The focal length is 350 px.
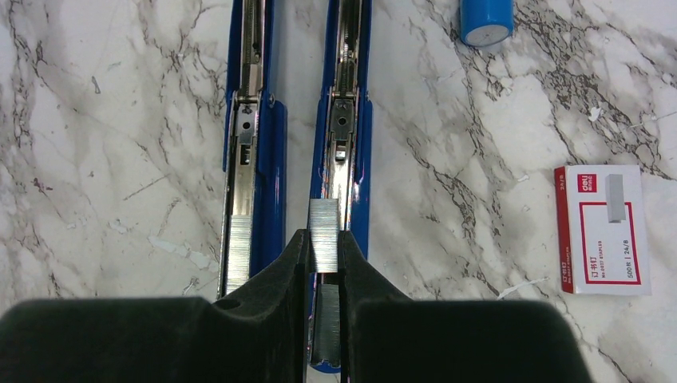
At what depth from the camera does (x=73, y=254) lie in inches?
8.10

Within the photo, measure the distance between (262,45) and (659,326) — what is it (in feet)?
0.86

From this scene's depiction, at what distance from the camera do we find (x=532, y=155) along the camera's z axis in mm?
198

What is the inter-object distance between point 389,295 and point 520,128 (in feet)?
0.54

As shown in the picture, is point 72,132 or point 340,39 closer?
point 340,39

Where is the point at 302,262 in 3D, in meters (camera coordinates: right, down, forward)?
(-0.012, 0.021, 0.105)

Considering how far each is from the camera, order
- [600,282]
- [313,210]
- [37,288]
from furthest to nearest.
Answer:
1. [37,288]
2. [600,282]
3. [313,210]

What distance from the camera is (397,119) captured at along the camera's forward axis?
20.5 cm

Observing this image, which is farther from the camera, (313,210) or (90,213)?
(90,213)

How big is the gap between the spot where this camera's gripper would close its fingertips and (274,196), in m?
0.06

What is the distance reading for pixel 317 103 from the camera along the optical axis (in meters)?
0.21

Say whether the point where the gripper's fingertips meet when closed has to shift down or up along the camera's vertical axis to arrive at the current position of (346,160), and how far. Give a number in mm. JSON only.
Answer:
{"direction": "up", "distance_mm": 35}

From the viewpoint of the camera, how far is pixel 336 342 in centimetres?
16.2

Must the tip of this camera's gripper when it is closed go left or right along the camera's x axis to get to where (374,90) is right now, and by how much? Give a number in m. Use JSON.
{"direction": "right", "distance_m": 0.025}

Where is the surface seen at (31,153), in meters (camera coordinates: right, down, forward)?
(-0.194, -0.025, 0.215)

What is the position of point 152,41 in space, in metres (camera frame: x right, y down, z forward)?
(-0.121, -0.098, 0.220)

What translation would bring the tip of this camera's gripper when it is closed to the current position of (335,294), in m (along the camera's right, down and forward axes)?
(0.003, 0.030, 0.017)

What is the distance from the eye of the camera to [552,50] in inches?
8.05

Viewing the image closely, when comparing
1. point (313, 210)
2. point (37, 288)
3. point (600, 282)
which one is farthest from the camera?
point (37, 288)

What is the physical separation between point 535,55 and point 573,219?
9.9 cm

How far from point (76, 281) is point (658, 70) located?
0.36 m

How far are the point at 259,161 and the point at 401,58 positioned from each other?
107 mm

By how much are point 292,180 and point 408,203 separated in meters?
0.07

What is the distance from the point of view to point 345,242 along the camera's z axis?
0.12 m

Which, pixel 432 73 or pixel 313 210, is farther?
pixel 432 73

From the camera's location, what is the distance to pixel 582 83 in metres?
0.20

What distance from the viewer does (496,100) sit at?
0.20 metres
